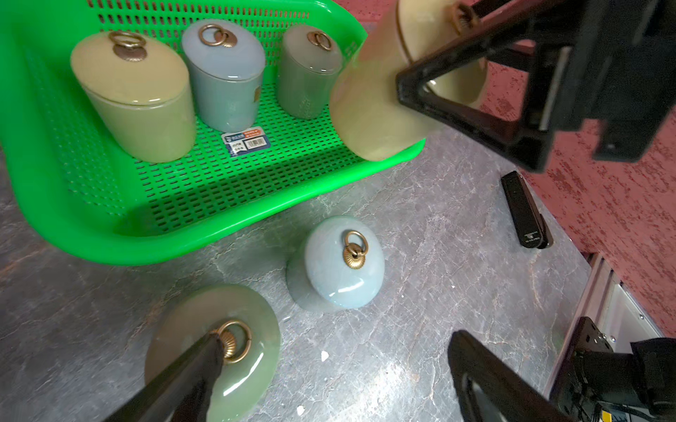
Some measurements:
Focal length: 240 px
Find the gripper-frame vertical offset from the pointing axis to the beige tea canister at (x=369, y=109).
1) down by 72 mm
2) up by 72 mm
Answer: 2)
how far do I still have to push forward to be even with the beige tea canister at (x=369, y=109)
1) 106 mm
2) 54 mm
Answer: 1)
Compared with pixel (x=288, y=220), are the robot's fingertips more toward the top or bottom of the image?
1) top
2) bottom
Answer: 2)
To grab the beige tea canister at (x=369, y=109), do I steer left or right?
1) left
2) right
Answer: 2)
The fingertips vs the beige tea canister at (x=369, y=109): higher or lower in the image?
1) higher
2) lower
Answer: 2)
